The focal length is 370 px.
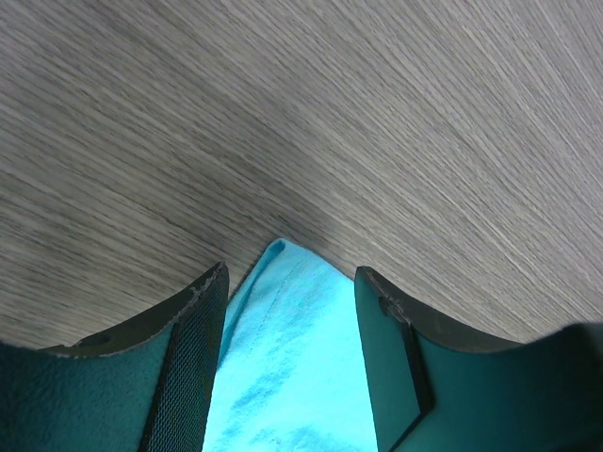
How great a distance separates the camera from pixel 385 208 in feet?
0.569

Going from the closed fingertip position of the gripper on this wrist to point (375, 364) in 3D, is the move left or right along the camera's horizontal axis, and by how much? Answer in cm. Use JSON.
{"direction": "right", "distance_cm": 2.6}

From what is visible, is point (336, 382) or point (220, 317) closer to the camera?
point (220, 317)

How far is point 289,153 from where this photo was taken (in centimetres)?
14.9

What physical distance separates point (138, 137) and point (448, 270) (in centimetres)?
16.3

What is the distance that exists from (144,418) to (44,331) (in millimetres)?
92

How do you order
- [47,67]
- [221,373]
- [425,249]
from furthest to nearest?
[425,249] > [221,373] > [47,67]

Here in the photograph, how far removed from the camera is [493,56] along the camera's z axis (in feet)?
0.569

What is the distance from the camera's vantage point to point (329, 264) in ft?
0.557

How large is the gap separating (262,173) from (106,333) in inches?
3.33

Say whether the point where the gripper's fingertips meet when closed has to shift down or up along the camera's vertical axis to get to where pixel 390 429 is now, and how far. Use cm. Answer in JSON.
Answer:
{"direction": "down", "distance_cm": 3.5}

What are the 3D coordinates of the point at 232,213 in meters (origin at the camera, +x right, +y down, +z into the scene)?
(-0.028, -0.006, 0.147)

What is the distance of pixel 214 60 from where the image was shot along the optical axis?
13.0 cm

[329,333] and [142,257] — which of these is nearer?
[142,257]

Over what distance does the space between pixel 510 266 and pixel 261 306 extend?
5.95 inches

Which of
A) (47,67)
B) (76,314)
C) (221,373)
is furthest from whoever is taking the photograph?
(221,373)

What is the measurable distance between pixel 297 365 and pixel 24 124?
5.71 inches

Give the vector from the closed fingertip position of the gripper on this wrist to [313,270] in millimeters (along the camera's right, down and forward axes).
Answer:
(8, 1, 18)

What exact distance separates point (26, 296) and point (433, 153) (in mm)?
176

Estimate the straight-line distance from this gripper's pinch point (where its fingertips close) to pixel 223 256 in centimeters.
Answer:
2.9

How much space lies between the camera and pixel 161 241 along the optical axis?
0.140 m

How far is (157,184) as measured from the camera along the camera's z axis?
5.27 inches

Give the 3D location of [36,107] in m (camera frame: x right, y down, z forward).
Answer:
(-0.084, -0.038, 0.115)

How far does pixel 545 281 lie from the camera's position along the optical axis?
23.3 cm

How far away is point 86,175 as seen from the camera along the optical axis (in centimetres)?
12.5

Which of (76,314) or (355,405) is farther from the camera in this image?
(355,405)

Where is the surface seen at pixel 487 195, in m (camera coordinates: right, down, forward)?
(0.098, -0.017, 0.195)
